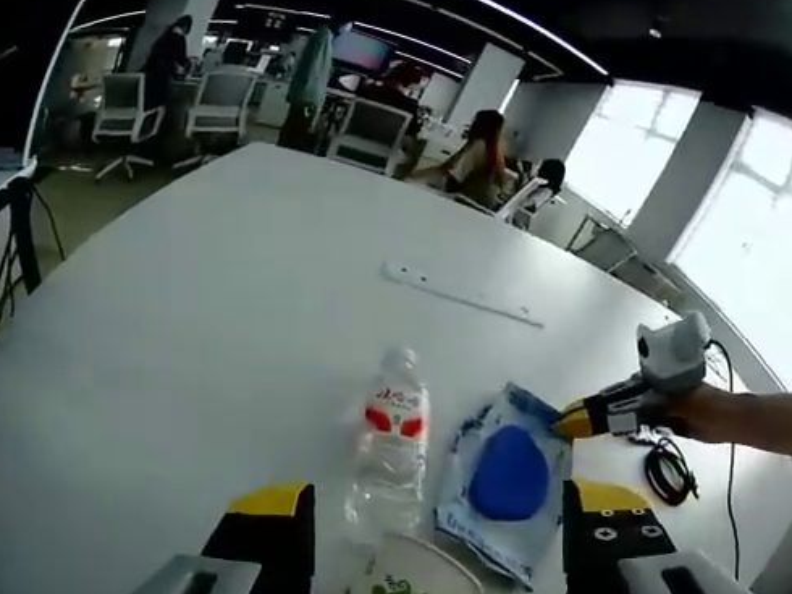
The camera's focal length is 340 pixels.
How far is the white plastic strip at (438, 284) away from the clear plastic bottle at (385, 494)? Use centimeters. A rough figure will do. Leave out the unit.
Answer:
38
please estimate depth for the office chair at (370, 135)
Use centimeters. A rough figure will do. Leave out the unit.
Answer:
212
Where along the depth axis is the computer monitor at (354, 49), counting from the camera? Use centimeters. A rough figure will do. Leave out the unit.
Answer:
222
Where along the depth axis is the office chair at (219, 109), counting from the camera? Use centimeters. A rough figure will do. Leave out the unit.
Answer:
179
